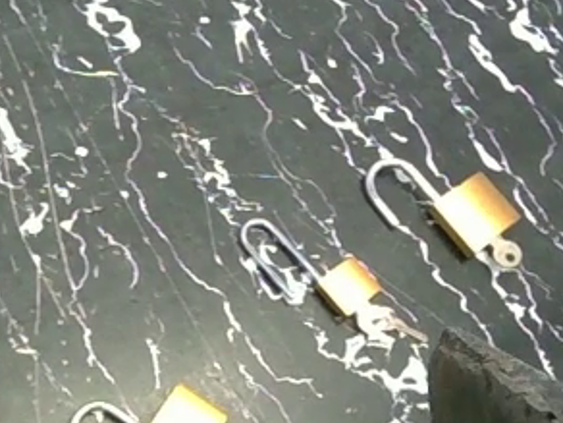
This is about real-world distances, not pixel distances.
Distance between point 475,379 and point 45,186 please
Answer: I'd say 37.3 cm.
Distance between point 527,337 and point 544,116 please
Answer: I'd say 17.5 cm.
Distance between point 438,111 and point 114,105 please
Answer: I'd say 22.3 cm.
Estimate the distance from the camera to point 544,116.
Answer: The depth is 61.6 cm.
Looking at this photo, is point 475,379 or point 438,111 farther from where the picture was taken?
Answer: Probably point 438,111.
